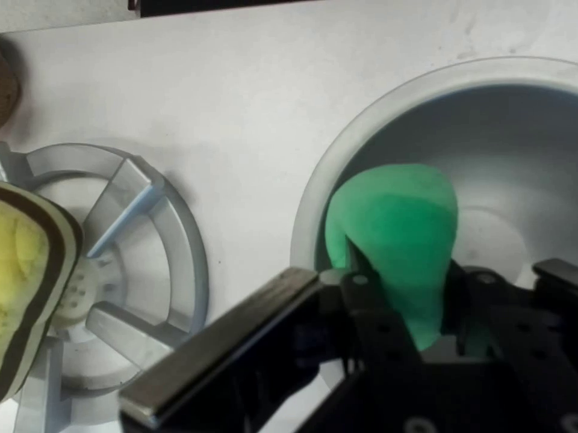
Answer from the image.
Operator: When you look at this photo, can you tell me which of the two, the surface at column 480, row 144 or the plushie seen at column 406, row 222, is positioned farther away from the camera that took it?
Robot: My answer is the surface at column 480, row 144.
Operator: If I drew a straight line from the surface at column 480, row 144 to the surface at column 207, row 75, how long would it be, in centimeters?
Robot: Just about 12.7 centimeters.
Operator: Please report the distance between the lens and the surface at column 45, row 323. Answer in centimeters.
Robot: Close to 18.8 centimeters.
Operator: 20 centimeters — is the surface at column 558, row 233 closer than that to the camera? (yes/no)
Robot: yes
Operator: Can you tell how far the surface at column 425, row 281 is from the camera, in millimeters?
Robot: Estimated at 142 millimeters.
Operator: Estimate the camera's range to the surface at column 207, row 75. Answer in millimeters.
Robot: Estimated at 211 millimeters.
